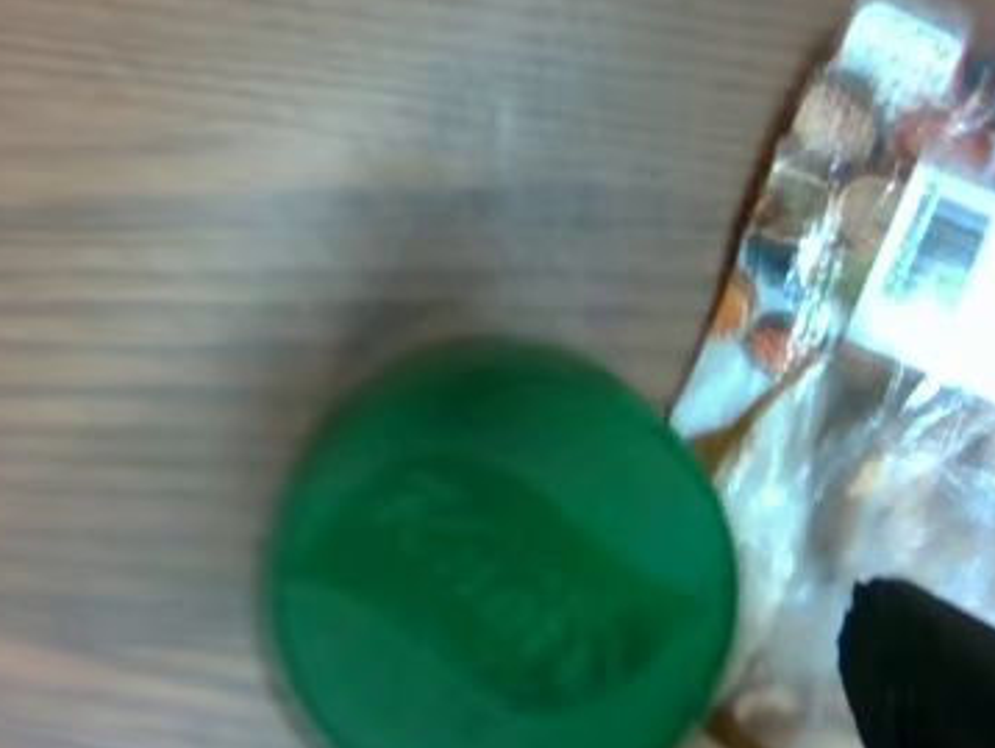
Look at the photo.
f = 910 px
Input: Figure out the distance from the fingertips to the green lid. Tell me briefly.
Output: The gap is 32 mm.
